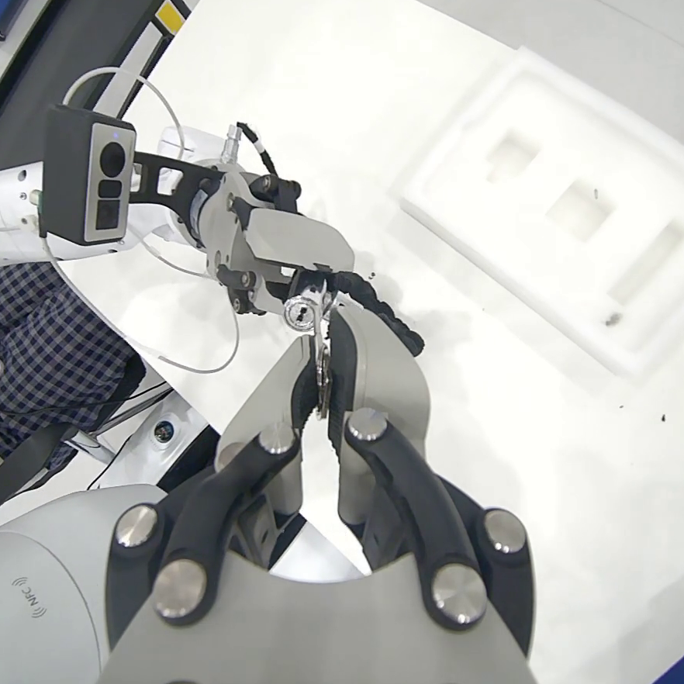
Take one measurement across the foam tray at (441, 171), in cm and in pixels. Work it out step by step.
True span ~ 21.9 cm
Edge pixels: (518, 297), (650, 128)
Apparent span = sqrt((650 - 518)**2 + (297 - 128)**2) = 214 px
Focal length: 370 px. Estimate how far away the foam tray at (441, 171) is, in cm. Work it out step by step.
Distance from the camera = focal length * true span / apparent span = 370 * 21.9 / 214 = 37.9 cm
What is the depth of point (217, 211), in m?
0.25
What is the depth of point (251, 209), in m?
0.22
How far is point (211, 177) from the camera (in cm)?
27.6
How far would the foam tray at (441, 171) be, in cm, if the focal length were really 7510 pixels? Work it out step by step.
Distance from the camera = focal length * true span / apparent span = 7510 * 21.9 / 214 = 768.5 cm
